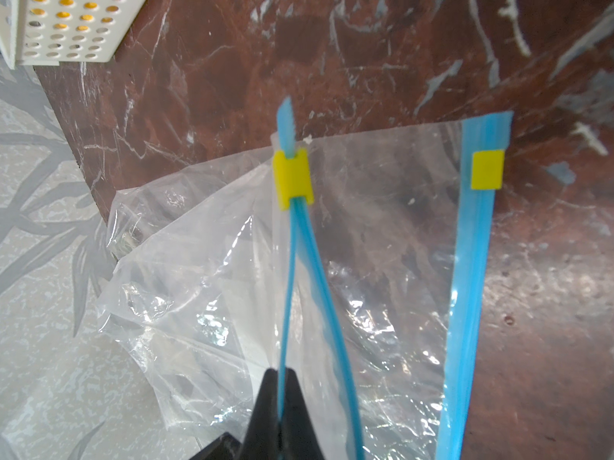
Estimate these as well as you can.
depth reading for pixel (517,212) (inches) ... 4.5
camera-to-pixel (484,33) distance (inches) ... 4.0
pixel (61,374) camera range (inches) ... 16.0
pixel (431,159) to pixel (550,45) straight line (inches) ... 1.8
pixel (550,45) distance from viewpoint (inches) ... 3.7
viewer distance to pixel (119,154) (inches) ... 12.4
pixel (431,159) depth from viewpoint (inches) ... 4.8
